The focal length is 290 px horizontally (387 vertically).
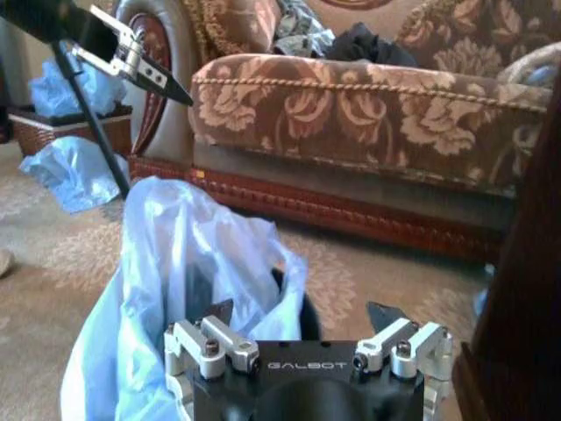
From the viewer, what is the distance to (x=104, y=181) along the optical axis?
122.3cm

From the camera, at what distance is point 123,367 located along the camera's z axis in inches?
9.94

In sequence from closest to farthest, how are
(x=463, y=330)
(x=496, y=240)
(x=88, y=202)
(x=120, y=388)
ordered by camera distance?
(x=120, y=388), (x=463, y=330), (x=496, y=240), (x=88, y=202)

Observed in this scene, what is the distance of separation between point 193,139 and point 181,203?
69.7 cm

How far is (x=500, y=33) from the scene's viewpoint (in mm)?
1217

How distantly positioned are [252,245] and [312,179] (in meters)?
0.59

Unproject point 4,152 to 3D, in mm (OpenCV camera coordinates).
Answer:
(-1430, -250, 1458)

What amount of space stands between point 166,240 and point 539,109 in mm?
901

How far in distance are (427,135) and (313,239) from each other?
1.548ft

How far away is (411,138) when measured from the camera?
775 millimetres

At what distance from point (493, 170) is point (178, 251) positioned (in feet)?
2.61

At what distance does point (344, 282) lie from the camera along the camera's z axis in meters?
0.89

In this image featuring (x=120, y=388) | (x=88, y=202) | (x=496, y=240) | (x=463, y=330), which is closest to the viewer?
(x=120, y=388)

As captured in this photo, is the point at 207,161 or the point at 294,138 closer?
the point at 294,138

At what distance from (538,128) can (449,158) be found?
0.21 metres

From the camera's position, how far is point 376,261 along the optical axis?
38.97 inches

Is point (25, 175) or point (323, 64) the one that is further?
point (25, 175)

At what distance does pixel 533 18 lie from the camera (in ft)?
3.92

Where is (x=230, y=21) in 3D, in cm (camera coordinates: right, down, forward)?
(-17.9, -49.3, 95.6)

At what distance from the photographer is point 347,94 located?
0.80 m

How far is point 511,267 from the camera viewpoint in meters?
0.52

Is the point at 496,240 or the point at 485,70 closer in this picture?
the point at 496,240

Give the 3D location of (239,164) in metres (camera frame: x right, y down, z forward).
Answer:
(-0.153, -0.138, 1.003)
